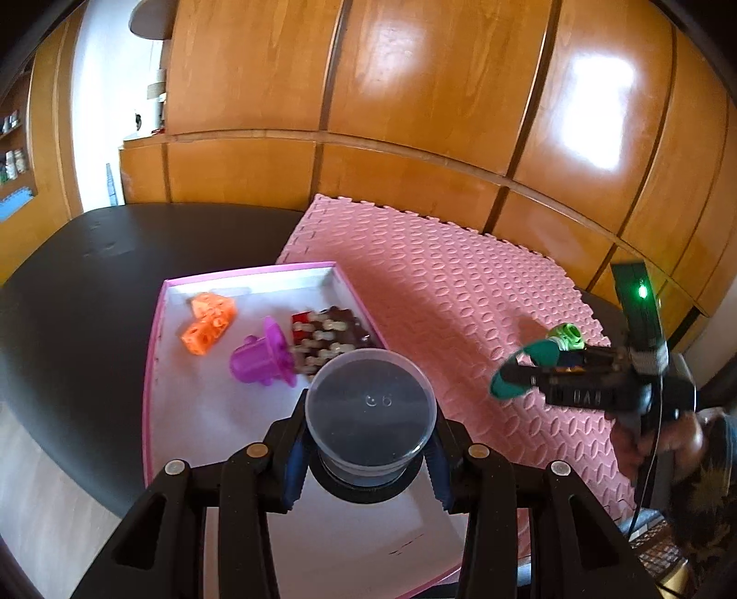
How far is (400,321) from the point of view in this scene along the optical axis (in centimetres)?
31.2

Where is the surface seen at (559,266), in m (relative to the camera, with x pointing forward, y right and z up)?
(0.559, 0.462, 0.132)

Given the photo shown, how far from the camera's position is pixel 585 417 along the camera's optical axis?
0.26m

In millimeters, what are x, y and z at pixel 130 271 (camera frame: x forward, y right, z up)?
(331, -379, 80)

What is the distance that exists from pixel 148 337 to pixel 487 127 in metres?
0.63

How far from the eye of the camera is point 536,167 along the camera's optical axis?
1.439 ft

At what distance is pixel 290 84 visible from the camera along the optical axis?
1.209 feet

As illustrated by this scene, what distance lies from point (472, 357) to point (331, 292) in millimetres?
171

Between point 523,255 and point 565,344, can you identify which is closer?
point 565,344

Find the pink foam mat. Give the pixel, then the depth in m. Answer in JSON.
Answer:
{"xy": [441, 295], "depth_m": 0.363}

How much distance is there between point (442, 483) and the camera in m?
0.07

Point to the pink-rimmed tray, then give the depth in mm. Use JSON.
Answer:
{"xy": [154, 349], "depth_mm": 182}

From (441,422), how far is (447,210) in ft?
1.77

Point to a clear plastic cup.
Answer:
[371, 406]

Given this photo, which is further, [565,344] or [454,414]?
[565,344]

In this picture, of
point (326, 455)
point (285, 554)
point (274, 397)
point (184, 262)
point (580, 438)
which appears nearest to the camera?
point (326, 455)

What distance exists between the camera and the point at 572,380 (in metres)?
0.15

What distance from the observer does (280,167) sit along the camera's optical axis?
49.0 centimetres

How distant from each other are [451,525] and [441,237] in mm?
449

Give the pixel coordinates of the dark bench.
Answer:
(83, 286)

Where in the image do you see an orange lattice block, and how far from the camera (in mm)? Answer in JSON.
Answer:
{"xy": [210, 322], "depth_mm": 225}

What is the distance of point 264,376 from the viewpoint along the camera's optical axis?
0.633 feet
